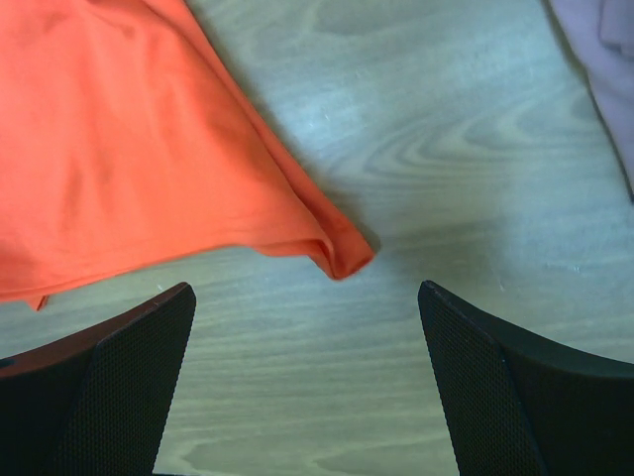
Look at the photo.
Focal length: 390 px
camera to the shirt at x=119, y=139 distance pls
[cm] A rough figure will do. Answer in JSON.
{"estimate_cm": 23}

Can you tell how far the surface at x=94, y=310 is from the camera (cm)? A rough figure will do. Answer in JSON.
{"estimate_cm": 27}

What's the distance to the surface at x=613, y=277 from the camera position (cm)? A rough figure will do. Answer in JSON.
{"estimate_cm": 16}

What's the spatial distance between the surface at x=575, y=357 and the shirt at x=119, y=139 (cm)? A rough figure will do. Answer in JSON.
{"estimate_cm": 25}

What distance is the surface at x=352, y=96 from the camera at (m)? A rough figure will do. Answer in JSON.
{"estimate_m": 0.18}

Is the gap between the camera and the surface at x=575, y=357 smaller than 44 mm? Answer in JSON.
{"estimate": false}

